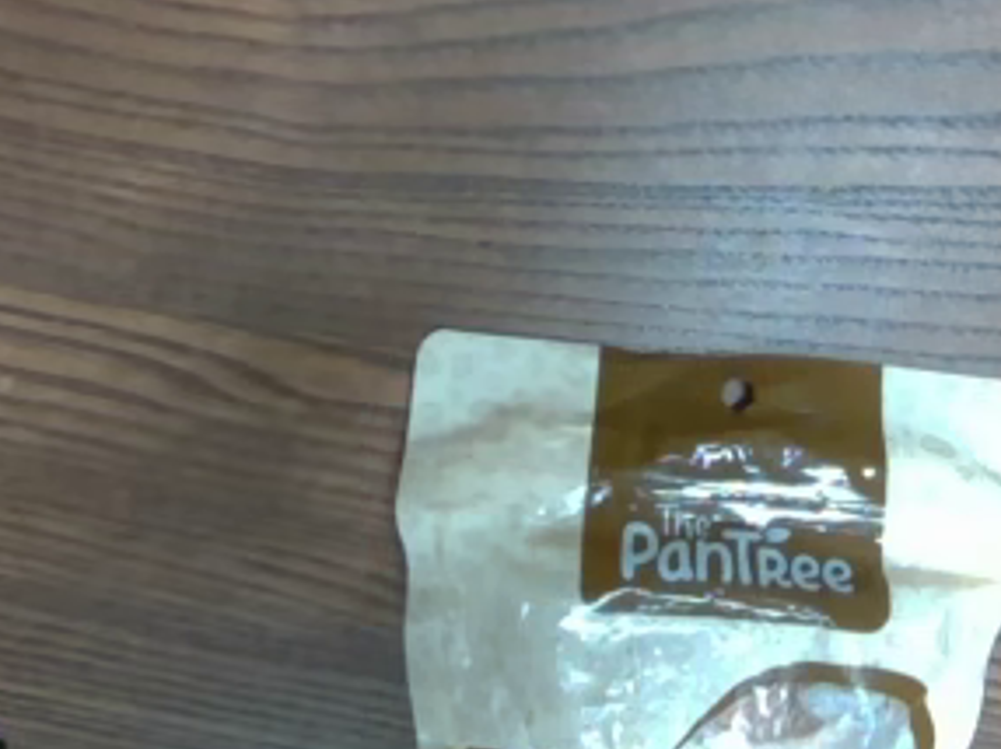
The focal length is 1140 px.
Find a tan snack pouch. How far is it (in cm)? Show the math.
Position in the image: (736, 540)
Edges: (407, 661), (985, 661)
Span in pixels = 985 - 407 = 578 px
Physical span ~ 14.0 cm
Distance from the camera = focal length * physical span / span in pixels = 1140 * 14.0 / 578 = 27.6 cm
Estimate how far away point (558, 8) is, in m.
0.27
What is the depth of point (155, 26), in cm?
27.0
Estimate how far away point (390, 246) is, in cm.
27.4
